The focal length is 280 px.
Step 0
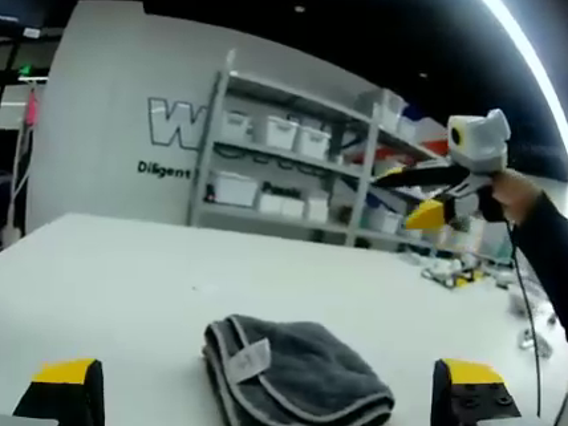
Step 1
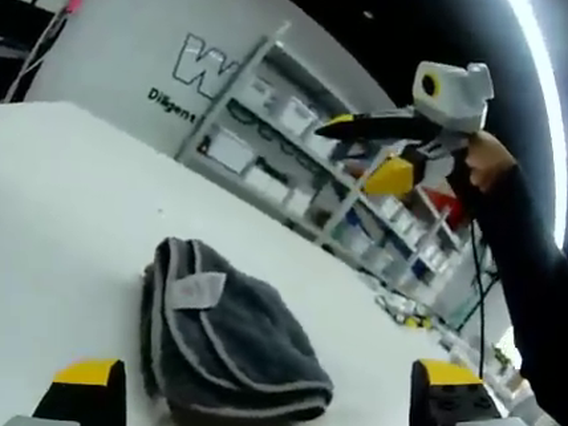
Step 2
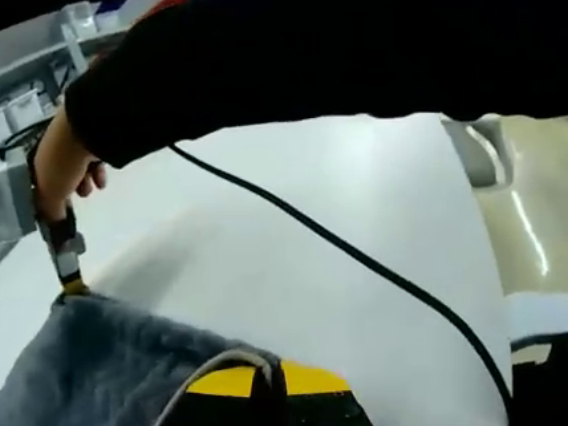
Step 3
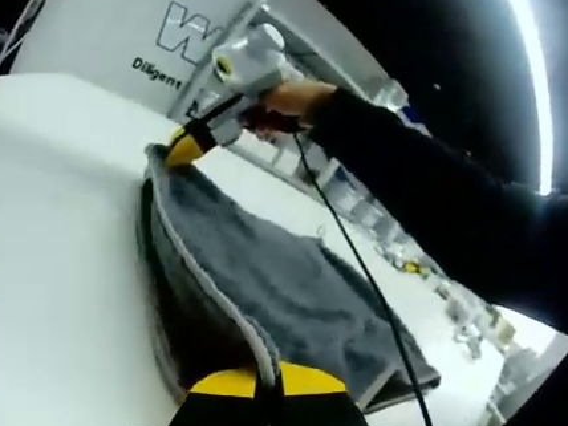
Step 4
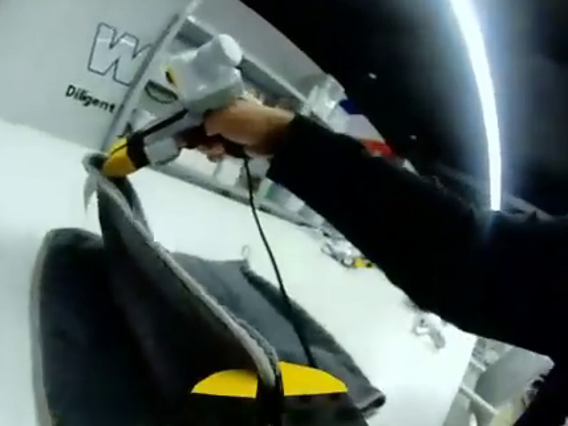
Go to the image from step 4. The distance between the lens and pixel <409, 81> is nine feet.
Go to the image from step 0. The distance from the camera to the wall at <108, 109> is seven feet.
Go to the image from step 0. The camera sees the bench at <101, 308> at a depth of one foot.
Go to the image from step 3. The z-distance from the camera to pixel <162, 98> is eight feet.
